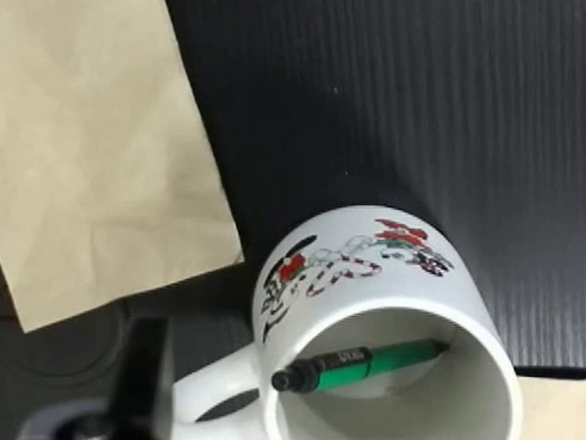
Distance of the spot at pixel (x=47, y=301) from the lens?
379 millimeters
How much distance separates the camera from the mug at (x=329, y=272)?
325 millimeters
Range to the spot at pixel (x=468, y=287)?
334 millimeters
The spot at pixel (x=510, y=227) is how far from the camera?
398 millimeters
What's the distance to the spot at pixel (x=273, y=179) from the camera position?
386 millimeters
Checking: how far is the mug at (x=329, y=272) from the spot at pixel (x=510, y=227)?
112 millimeters
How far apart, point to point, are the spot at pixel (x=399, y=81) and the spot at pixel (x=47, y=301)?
181 millimeters
